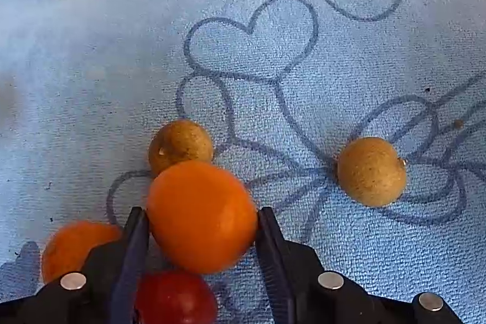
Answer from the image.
Q1. how far is it the orange at [201, 210] to the red tomato at [176, 305]
Use cm. Roughly is fine.
A1. 3 centimeters

Q2. Confirm or deny: the orange at [201, 210] is wider than 5 centimeters. True or false?
A2. false

Q3. How much distance separates the camera from the red tomato at [176, 305]? Use cm. Roughly is fine.
A3. 10 centimeters

